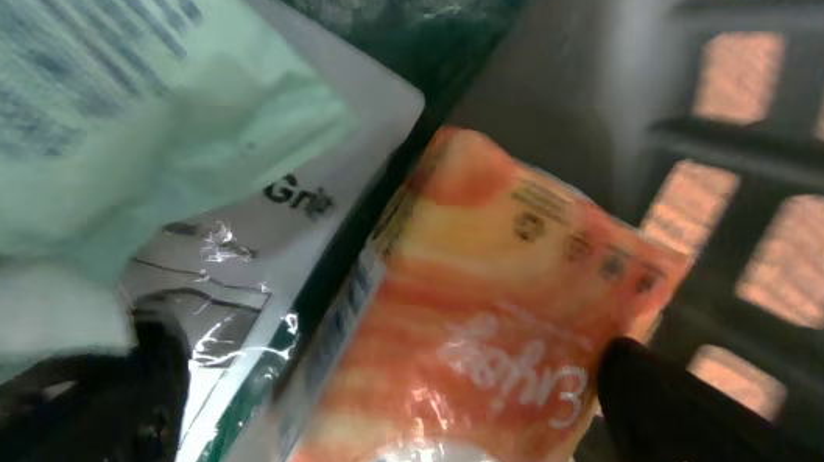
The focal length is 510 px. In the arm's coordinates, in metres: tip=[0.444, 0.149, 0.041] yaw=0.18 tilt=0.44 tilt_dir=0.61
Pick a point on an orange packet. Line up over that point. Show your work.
Orange packet: pixel (513, 327)
Spot straight below the gripper: (385, 365)
Gap right in the image ≈ 0.017 m
Gap up in the image ≈ 0.012 m
Image right, in the arm's axes = (cos(yaw), sin(yaw)) = (cos(0.18), sin(0.18)) = (0.984, 0.179)
Image up, in the arm's axes = (-sin(yaw), cos(yaw)) = (-0.179, 0.984)
Move = gap right × image right + gap up × image up = 0.017 × (0.984, 0.179) + 0.012 × (-0.179, 0.984) = (0.015, 0.015) m
New position = tip + move = (0.444, 0.149) + (0.015, 0.015) = (0.459, 0.164) m
Distance to move = √(0.015² + 0.015²) = 0.021 m
Lined up already (within 0.02 m)? 0.021 ≥ 0.02, so no
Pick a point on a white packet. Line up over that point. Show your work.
White packet: pixel (278, 218)
Spot straight below the gripper: (385, 365)
Gap right in the image ≈ -0.017 m
Gap up in the image ≈ 0.029 m
Image right, in the arm's axes = (cos(yaw), sin(yaw)) = (cos(0.18), sin(0.18)) = (0.984, 0.179)
Image up, in the arm's axes = (-sin(yaw), cos(yaw)) = (-0.179, 0.984)
Move = gap right × image right + gap up × image up = -0.017 × (0.984, 0.179) + 0.029 × (-0.179, 0.984) = (-0.022, 0.025) m
New position = tip + move = (0.444, 0.149) + (-0.022, 0.025) = (0.422, 0.174) m
Distance to move = √((-0.022)² + 0.025²) = 0.033 m
Lined up already (within 0.02 m)? 0.033 ≥ 0.02, so no
